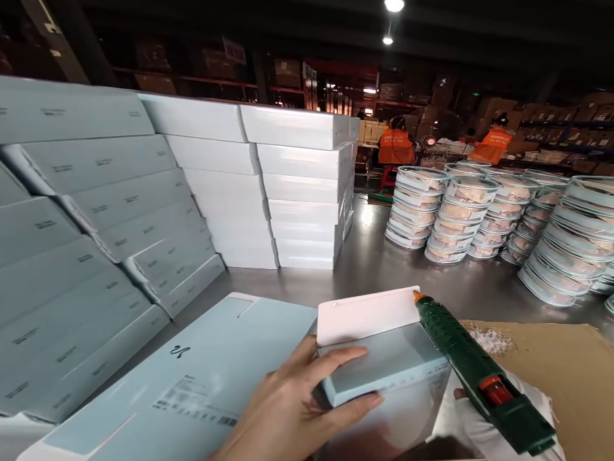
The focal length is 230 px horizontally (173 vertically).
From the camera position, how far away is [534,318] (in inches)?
17.09

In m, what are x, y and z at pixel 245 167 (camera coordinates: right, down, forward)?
(-0.099, -0.145, 0.464)

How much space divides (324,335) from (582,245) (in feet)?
1.81

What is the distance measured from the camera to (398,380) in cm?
20.5

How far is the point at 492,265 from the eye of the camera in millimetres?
605

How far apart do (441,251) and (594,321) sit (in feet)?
1.56

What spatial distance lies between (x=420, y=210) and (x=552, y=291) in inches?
17.23

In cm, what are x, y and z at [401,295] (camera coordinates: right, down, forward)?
(11.5, 11.0, 27.2)

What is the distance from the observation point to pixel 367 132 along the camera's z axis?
365.1 centimetres

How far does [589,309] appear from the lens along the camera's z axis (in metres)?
0.42

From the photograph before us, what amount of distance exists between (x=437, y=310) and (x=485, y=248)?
55.9cm

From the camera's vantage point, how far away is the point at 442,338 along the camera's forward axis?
198mm

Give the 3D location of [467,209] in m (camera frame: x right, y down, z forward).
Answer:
(0.395, -0.071, 0.495)

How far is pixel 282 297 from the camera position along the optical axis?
73.0 cm

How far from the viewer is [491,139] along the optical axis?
2568 mm

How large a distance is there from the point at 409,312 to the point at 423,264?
0.50 metres

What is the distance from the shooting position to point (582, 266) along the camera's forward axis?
0.34 m
